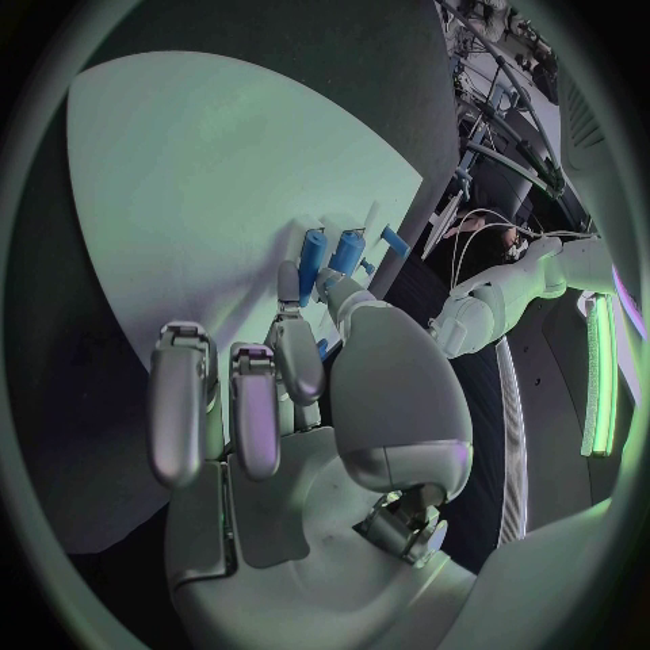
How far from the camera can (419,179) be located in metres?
0.235

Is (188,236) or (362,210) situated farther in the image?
(362,210)

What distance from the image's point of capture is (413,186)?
23.4 centimetres

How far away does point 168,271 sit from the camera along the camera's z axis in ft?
0.218

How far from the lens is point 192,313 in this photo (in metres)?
0.091

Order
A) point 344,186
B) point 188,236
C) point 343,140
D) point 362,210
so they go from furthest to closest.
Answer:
point 362,210, point 344,186, point 343,140, point 188,236

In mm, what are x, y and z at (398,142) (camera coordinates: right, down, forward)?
(80, -147, 139)

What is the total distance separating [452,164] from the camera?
35.8 cm

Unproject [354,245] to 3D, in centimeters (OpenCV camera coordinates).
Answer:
(2.7, -4.9, 13.5)

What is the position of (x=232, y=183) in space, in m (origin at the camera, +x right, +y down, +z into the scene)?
(-0.039, -0.051, 0.067)

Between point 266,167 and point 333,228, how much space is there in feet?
0.215

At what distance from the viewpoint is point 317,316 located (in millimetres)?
254

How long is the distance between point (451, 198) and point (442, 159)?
1430 millimetres

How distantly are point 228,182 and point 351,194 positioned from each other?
105 mm

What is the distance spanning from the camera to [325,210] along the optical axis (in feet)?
0.418

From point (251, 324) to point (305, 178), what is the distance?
3.85 inches

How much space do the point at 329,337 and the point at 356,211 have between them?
26.4 cm

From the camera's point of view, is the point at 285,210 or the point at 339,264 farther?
the point at 339,264

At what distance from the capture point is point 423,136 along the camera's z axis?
163 millimetres

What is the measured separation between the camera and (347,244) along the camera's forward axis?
13.4cm

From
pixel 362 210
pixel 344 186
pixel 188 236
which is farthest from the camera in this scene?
pixel 362 210

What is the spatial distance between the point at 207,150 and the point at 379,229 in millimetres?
217

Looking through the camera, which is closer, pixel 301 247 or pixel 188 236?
pixel 188 236
